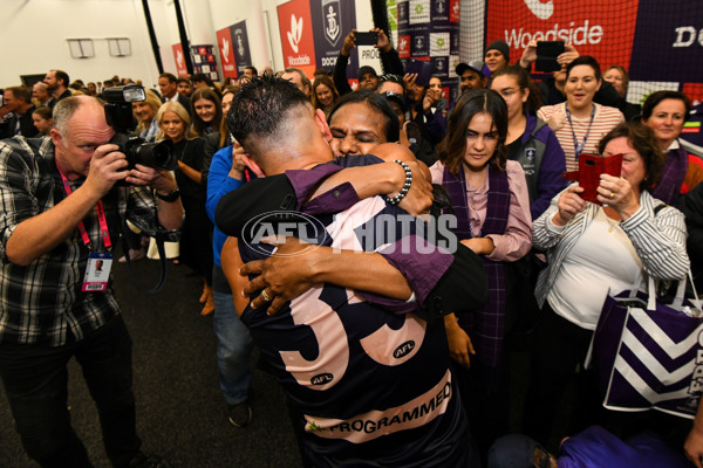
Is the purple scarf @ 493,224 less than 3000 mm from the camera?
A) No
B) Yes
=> B) Yes
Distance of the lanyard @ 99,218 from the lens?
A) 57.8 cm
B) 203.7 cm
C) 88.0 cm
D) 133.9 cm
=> D) 133.9 cm
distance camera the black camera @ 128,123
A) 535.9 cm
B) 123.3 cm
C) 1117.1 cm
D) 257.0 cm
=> B) 123.3 cm
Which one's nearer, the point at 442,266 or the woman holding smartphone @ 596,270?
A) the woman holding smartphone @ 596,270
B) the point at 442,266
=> B) the point at 442,266
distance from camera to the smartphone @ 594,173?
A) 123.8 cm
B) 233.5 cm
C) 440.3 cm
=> A) 123.8 cm
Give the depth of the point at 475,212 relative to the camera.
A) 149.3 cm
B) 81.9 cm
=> A) 149.3 cm
